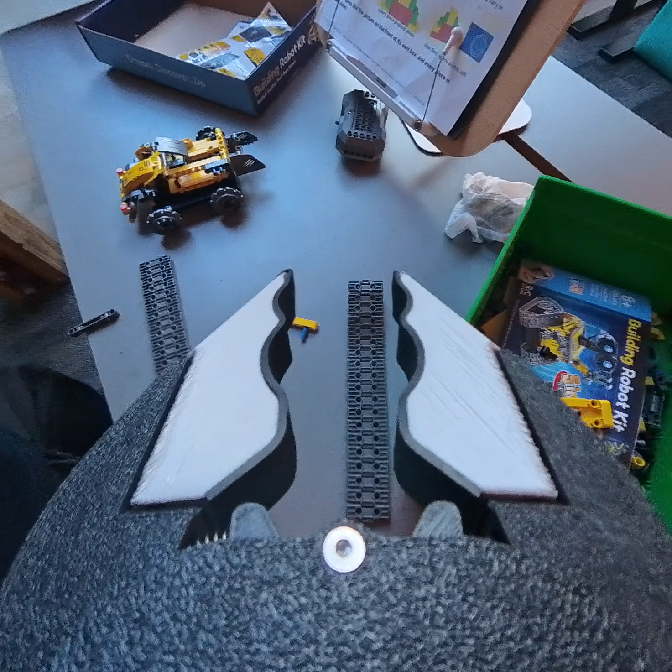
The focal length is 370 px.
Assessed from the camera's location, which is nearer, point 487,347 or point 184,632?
point 184,632

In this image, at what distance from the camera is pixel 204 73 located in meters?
0.506

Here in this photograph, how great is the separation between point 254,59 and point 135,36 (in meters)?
0.234

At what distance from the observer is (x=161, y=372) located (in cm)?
40.0

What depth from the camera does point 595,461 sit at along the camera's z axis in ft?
0.225

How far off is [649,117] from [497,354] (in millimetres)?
1889

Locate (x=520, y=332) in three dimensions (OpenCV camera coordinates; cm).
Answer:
(18.1, -0.5, 35.3)

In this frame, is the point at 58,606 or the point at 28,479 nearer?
the point at 58,606

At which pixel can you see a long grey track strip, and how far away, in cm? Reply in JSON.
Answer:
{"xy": [365, 398], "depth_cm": 36.6}

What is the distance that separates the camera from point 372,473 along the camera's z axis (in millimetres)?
341

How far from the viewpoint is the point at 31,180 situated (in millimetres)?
1489

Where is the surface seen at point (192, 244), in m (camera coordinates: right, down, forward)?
(-0.179, -0.117, 0.462)

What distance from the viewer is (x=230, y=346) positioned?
3.85 inches

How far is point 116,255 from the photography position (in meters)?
0.466

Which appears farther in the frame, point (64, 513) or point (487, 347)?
point (487, 347)

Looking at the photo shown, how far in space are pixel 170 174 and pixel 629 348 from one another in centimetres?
52.4

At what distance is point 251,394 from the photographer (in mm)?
83

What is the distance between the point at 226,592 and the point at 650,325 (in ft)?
1.427
